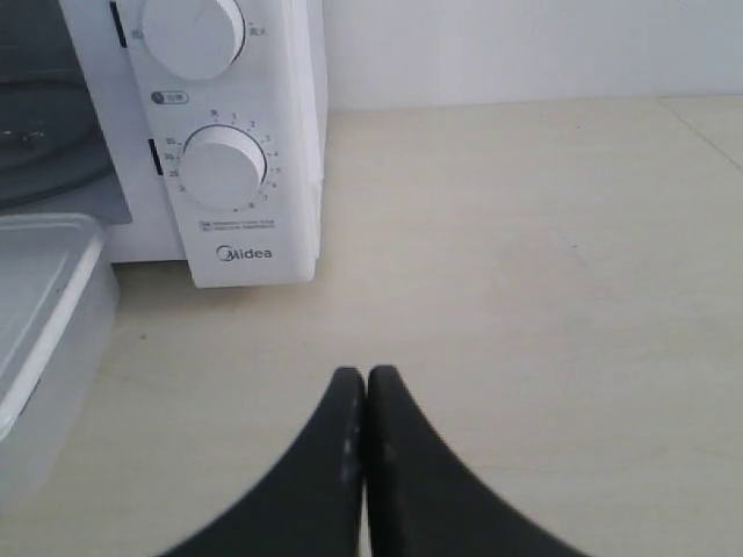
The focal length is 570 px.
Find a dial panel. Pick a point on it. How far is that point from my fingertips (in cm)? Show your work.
Where the fingertips would meet: pixel (366, 405), depth ~ 12.0 cm
Dial panel: pixel (226, 163), depth ~ 31.4 cm
Forward = object depth - fingertip depth = 31.4 - 12.0 = 19.4 cm
Right of the fingertips ~ -7.7 cm
Down from the fingertips ~ -8.2 cm
Total distance = sqrt(forward**2 + right**2 + down**2) = sqrt(19.4**2 + (-7.7)**2 + (-8.2)**2) = 22.4 cm
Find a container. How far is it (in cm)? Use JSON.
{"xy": [41, 325], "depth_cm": 29.4}
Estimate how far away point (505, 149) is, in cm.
57.3
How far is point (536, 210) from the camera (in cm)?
47.9
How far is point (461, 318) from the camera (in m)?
0.377
